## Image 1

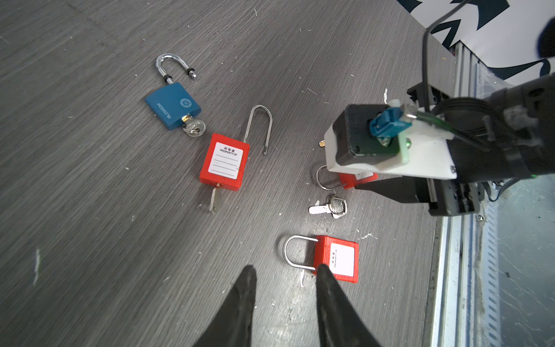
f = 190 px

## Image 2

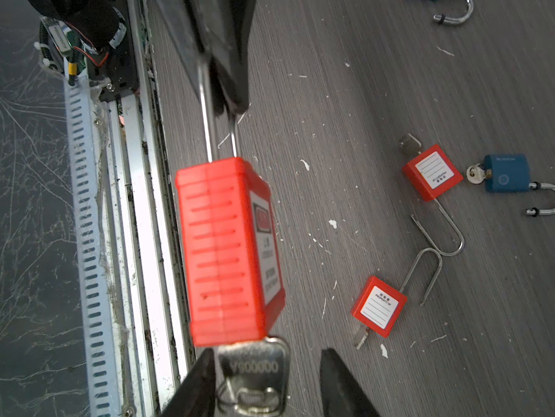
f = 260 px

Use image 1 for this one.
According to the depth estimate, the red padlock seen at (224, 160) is 7.6 inches from the camera.
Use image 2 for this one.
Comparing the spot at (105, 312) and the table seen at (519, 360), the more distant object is the spot at (105, 312).
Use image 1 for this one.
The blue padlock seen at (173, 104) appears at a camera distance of 7.7 inches.
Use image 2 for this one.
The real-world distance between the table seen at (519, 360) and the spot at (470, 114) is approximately 9.7 inches.
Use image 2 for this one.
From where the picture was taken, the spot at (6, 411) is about 12.3 inches away.
